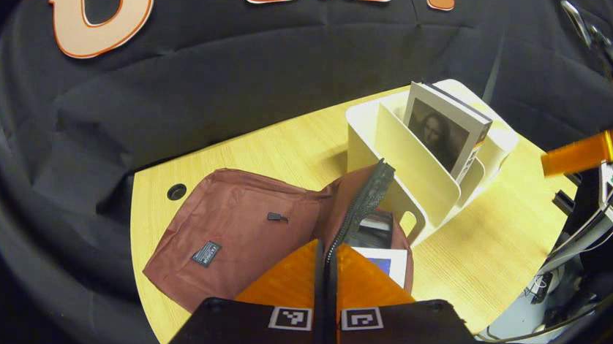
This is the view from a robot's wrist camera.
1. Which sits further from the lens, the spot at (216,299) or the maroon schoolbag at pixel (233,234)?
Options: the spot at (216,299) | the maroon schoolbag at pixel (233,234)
the maroon schoolbag at pixel (233,234)
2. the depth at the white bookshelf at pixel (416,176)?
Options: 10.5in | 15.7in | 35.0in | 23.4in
15.7in
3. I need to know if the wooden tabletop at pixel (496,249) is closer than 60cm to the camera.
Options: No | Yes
Yes
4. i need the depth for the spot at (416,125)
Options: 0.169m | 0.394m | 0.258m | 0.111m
0.394m
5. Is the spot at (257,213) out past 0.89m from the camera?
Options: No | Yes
No
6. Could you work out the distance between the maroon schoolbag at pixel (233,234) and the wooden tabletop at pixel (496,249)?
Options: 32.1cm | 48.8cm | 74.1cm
48.8cm
